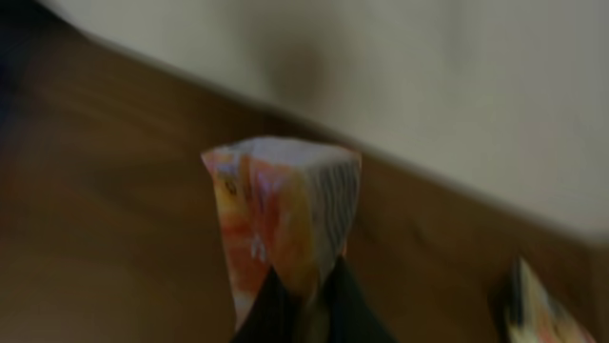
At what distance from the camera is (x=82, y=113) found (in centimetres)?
22.5

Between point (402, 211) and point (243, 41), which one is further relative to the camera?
point (402, 211)

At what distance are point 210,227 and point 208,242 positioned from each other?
0.012m

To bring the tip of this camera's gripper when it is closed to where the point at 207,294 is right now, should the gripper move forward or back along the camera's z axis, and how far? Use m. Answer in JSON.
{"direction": "forward", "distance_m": 0.140}

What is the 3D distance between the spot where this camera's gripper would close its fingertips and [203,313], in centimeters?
17.1

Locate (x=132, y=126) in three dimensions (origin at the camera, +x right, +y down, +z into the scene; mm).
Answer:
(-131, -34, 239)

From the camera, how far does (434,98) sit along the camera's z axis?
272 millimetres

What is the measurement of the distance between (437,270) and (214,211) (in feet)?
0.840

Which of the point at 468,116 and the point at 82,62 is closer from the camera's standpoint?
the point at 82,62

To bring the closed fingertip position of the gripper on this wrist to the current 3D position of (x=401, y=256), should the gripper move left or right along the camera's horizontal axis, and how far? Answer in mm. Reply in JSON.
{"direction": "right", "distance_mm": 106}

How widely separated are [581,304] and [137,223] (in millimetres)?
616

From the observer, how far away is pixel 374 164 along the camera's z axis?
1.113 feet

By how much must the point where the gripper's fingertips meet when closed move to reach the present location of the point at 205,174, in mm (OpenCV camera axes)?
(-80, -31, 160)

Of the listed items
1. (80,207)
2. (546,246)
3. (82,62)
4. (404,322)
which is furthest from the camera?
(546,246)

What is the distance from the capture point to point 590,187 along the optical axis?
0.369 metres

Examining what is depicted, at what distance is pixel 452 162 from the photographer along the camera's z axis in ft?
1.164

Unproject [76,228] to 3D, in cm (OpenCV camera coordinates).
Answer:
(-15.3, 3.9, 20.8)

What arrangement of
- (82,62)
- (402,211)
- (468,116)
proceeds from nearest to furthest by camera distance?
1. (82,62)
2. (468,116)
3. (402,211)

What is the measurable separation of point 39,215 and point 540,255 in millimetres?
580

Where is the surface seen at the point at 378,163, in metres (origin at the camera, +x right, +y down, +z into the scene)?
(0.085, -0.007, 0.343)

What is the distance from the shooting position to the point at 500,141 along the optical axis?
0.308 metres

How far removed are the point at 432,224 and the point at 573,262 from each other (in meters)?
0.310

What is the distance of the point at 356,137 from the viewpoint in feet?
1.080

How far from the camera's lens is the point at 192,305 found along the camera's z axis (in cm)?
22.8

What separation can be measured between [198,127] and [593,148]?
38.1 centimetres

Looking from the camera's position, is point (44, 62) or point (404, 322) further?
point (404, 322)

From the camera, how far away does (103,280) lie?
20.8cm
